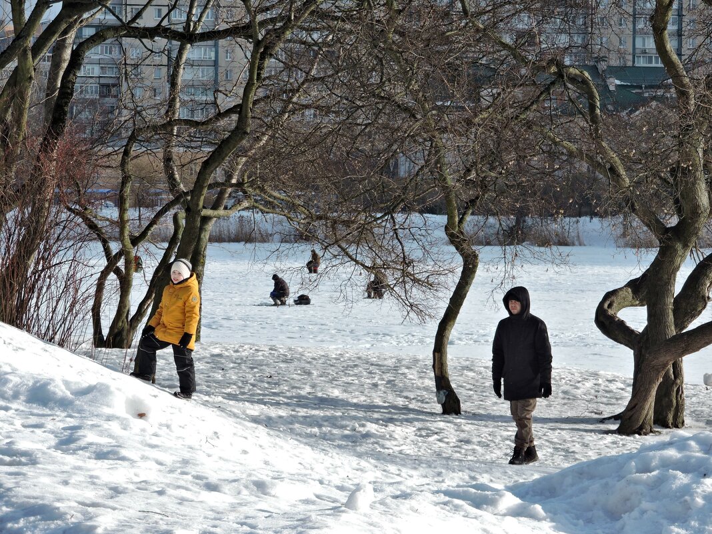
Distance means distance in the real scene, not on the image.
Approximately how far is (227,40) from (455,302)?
1145cm

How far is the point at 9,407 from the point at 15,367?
1.13 m

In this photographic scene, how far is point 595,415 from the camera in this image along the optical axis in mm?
19016

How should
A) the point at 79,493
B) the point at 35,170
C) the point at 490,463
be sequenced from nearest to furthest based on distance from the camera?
1. the point at 79,493
2. the point at 490,463
3. the point at 35,170

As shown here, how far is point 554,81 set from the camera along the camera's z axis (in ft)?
56.2

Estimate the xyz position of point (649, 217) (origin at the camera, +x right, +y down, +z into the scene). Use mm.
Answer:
(3200, -539, 17328)

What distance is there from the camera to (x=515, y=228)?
22.9 metres

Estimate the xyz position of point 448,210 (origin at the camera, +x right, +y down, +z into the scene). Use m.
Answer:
(1.00, -0.61, 17.16)

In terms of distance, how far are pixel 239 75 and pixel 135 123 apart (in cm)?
448

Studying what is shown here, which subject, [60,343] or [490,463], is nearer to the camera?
[490,463]

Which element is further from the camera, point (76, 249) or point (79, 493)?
point (76, 249)

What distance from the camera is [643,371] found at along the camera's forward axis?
1689cm

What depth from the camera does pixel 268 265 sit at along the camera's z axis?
207 feet

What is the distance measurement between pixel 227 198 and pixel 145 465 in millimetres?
17476

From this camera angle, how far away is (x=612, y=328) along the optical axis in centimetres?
1844

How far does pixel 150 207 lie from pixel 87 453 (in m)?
20.0

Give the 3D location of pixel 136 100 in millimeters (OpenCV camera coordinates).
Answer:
(-3565, -2705, 25750)

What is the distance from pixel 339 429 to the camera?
52.7 feet

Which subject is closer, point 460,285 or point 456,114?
point 456,114

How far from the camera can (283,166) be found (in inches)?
810

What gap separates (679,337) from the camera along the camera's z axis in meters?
16.4

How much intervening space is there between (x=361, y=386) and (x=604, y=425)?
3864 mm

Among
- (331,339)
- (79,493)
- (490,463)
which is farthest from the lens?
(331,339)
